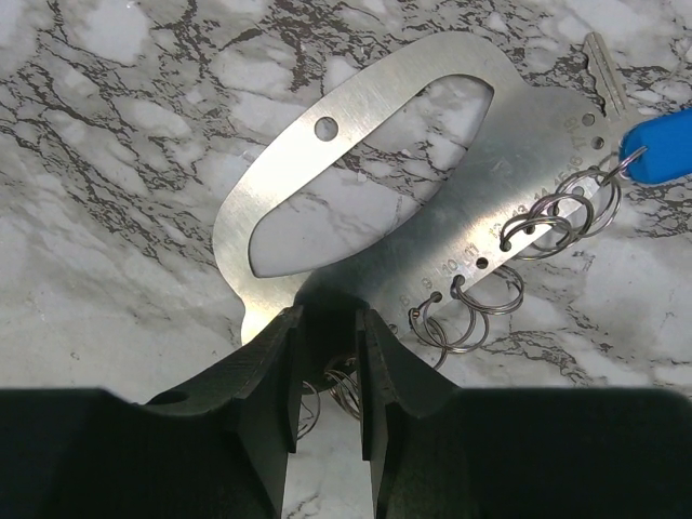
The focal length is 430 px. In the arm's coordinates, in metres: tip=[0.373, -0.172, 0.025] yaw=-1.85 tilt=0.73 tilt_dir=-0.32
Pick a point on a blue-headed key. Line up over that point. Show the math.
Blue-headed key: at (664, 135)
Where the gripper would land: (330, 312)
Offset right in the image ≈ 0.115 m
Offset up in the image ≈ 0.063 m
Image right, in the arm's axes = (cos(yaw), sin(yaw)) = (cos(-1.85), sin(-1.85)) = (-0.276, -0.961)
Image up, in the arm's axes = (-sin(yaw), cos(yaw)) = (0.961, -0.276)
Move = offset right × image right + offset up × image up = 0.115 × (-0.276, -0.961) + 0.063 × (0.961, -0.276) = (0.029, -0.128) m
Target = tip + move = (0.373, -0.172) + (0.029, -0.128) = (0.402, -0.300) m
Distance to move = √(0.029² + (-0.128)²) = 0.131 m
Lined up before the move (within 0.02 m)? 0.131 ≥ 0.02, so no
